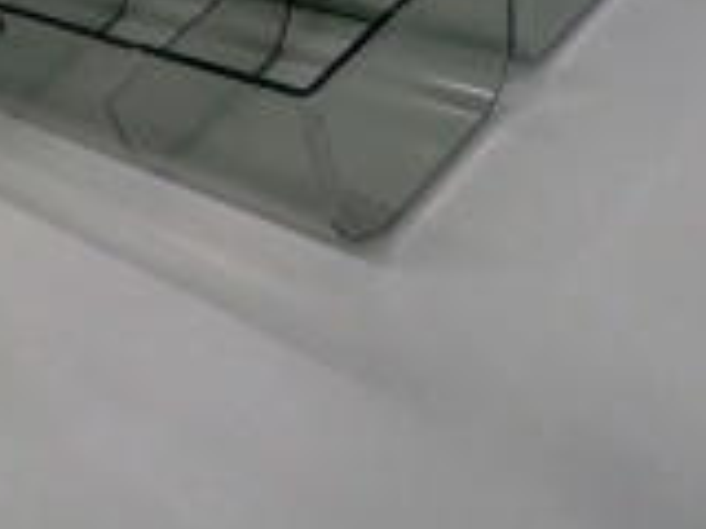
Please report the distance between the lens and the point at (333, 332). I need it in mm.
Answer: 187 mm.
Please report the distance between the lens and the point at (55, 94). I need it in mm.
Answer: 224 mm.
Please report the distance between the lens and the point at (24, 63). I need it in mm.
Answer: 220 mm.
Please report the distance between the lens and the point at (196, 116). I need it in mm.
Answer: 190 mm.
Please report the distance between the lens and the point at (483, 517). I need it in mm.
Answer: 156 mm.
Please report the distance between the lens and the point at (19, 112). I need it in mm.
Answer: 248 mm.
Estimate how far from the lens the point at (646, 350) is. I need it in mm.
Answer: 174 mm.
